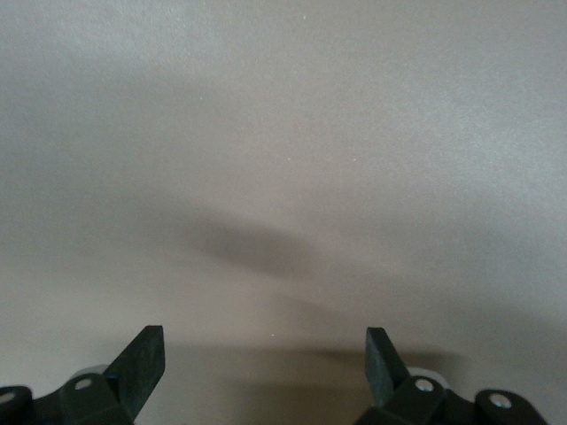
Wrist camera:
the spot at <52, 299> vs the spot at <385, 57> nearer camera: the spot at <385, 57>
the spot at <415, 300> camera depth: 24 centimeters
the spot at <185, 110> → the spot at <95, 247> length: 11 centimeters
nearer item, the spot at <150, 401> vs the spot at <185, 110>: the spot at <185, 110>
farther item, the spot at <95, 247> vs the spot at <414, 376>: the spot at <95, 247>
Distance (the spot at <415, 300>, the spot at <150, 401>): 22 centimeters
